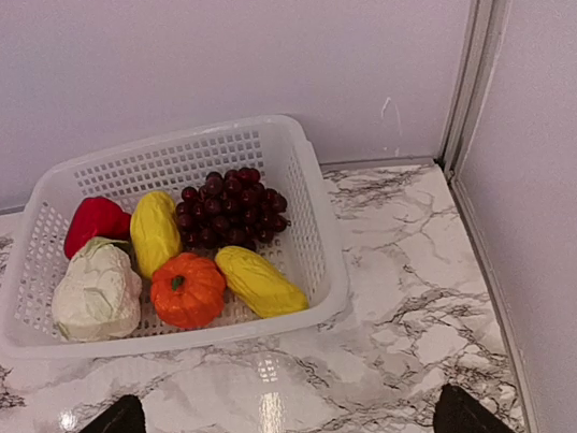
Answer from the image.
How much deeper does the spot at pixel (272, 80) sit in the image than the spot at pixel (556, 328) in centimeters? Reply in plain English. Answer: The offset in depth of the spot at pixel (272, 80) relative to the spot at pixel (556, 328) is 14.2 centimetres.
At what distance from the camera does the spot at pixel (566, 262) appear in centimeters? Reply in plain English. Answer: Measured from the camera, the spot at pixel (566, 262) is 28.5 centimetres away.
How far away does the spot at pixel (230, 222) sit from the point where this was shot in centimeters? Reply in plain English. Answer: The z-distance from the camera to the spot at pixel (230, 222) is 41.7 centimetres.
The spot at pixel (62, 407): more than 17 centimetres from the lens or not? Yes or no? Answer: Yes.
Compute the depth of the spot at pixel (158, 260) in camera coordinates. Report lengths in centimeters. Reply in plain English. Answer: The distance from the camera to the spot at pixel (158, 260) is 38.8 centimetres.
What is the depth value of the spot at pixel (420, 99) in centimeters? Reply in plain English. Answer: The spot at pixel (420, 99) has a depth from the camera of 46.2 centimetres.
